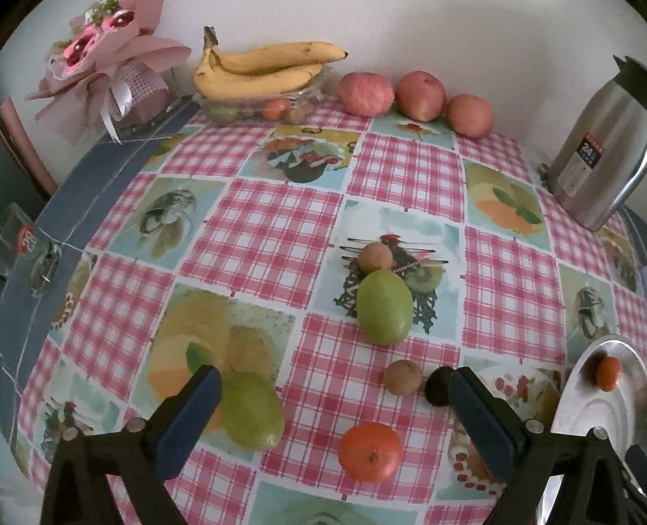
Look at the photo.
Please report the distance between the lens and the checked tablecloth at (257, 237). Approximately 24.0 cm.
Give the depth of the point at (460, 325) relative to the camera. Approximately 19.3 cm.
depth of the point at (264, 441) Approximately 13.0 cm.
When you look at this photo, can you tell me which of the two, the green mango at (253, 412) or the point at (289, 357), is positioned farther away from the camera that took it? The point at (289, 357).
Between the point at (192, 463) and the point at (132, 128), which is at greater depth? The point at (132, 128).
